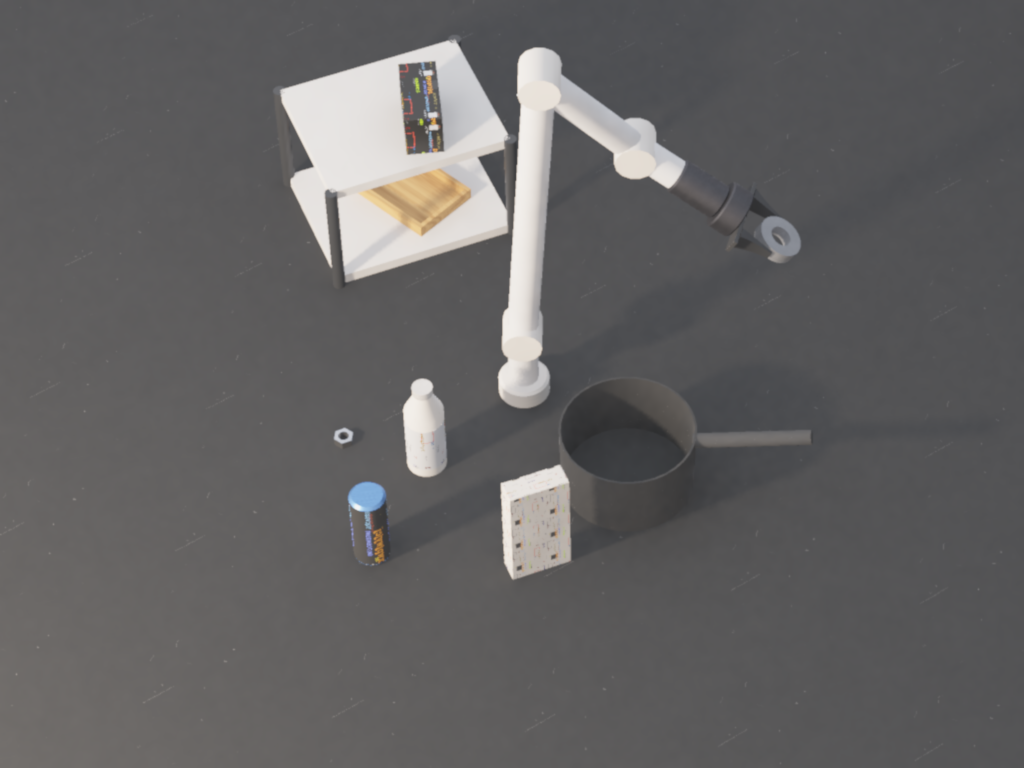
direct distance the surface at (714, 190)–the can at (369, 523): 68 cm
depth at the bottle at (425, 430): 489 cm
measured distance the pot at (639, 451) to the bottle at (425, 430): 33 cm
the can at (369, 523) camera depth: 478 cm
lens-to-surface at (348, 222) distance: 528 cm
